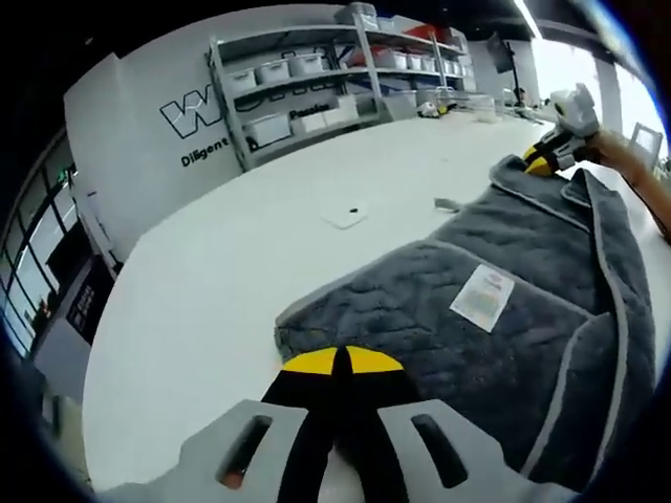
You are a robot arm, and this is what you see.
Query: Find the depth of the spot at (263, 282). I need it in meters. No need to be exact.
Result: That's 0.20 meters.
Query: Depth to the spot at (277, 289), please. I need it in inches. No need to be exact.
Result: Maybe 7 inches.
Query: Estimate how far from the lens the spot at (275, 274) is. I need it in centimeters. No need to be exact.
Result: About 20 centimeters.
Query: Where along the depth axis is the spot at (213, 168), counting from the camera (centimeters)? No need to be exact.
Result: Roughly 194 centimeters from the viewpoint.
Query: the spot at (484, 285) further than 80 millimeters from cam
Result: yes
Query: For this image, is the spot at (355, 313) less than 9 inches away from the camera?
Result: yes
